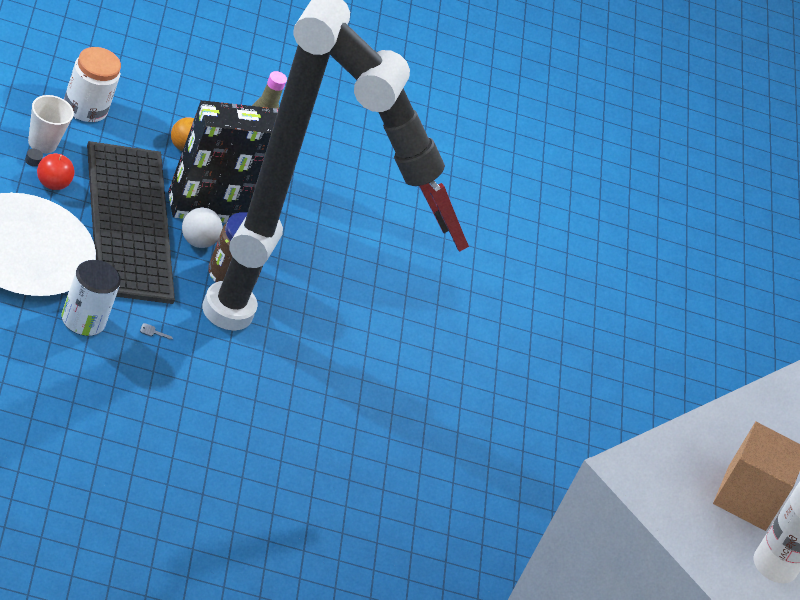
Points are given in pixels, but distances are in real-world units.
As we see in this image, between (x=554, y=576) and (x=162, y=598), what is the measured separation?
0.811m

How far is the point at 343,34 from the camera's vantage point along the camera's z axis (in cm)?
429.3

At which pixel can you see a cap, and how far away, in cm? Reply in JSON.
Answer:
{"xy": [33, 157], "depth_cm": 482.5}

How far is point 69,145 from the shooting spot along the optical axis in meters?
4.898

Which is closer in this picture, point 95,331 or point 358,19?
point 95,331

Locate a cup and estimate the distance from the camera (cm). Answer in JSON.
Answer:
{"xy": [48, 122], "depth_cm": 480.2}

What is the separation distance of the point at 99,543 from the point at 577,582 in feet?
3.095

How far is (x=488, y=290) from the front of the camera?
4978mm

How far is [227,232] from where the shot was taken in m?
4.711

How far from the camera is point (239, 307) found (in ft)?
15.403

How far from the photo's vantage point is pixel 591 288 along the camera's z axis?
5.067m

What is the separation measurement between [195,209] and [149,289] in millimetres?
186

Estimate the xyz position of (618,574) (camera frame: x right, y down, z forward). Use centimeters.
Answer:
(27.8, 34.9, 359.4)

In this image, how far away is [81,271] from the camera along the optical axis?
4.537 metres

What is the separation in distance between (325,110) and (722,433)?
5.475 feet

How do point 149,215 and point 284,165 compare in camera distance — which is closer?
point 284,165

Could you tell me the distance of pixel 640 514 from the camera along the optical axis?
354.3 centimetres

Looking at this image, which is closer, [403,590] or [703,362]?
[403,590]

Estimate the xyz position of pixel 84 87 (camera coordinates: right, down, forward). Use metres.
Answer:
(-0.546, -0.368, 4.894)
